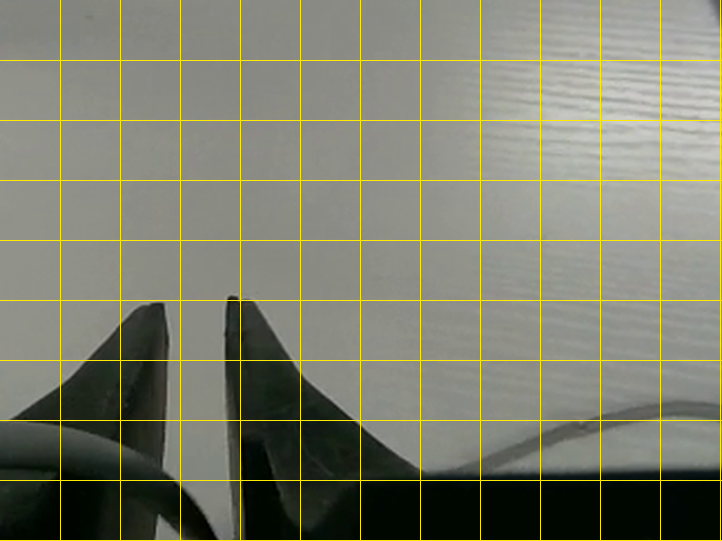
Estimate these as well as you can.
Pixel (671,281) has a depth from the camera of 277 mm.
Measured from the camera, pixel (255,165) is 302 mm away.
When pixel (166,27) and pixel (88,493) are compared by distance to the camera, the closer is pixel (88,493).
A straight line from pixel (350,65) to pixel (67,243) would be 120 mm long.
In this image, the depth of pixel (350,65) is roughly 299 mm.
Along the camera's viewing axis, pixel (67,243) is 312 mm out.
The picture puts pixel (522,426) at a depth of 281 mm.
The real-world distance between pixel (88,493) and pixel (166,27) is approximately 266 mm.
